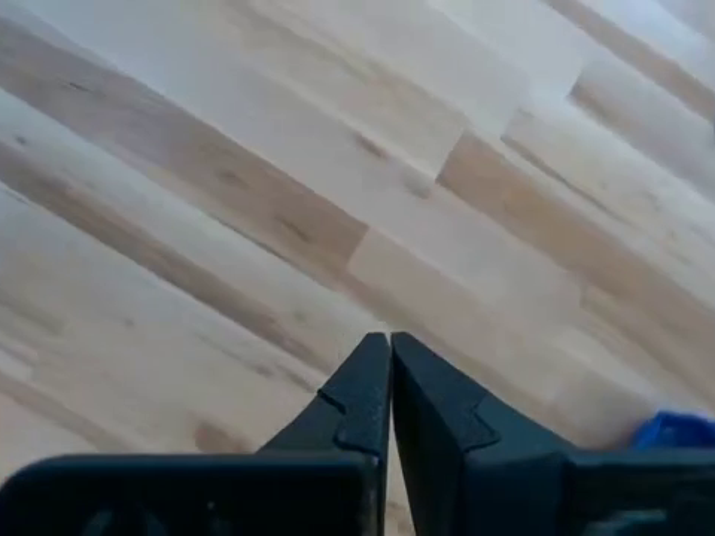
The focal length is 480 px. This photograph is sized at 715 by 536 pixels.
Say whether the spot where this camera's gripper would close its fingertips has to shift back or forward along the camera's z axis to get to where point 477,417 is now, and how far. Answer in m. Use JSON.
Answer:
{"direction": "back", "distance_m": 0.042}

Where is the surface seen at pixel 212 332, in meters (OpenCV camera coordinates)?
(-0.083, 0.037, 0.274)

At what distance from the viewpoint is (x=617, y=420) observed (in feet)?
1.005

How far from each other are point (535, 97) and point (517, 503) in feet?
0.984

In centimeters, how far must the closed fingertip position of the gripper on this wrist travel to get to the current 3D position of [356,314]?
17.6

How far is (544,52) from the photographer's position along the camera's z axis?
0.990ft

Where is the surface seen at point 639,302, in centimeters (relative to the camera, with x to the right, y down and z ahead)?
(17.9, 2.2, 30.9)

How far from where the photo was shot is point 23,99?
26.1 centimetres

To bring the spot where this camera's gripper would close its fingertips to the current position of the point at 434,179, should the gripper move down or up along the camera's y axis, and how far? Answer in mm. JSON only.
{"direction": "up", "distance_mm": 72}

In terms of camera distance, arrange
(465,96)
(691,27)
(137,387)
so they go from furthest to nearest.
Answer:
(691,27), (465,96), (137,387)

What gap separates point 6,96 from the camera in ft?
0.853

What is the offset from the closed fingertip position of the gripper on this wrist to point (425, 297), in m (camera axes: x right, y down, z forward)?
(0.032, -0.002, 0.181)

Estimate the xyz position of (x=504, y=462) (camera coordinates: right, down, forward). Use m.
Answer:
(0.016, 0.022, 0.054)

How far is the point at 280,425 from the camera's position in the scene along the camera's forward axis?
278 mm

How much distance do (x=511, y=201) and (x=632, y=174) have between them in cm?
8.3

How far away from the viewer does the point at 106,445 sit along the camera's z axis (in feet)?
0.870

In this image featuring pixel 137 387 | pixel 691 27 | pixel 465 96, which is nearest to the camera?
pixel 137 387

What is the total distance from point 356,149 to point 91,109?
15.1 centimetres

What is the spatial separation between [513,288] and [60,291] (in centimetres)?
26.2

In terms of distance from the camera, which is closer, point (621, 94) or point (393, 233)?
point (393, 233)

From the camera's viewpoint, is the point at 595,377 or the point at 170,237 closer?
the point at 170,237

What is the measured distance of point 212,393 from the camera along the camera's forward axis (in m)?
0.273

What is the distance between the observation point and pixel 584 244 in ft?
0.998

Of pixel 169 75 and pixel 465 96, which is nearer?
pixel 169 75

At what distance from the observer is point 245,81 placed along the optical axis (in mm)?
277

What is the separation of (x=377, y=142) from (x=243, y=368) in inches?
6.04
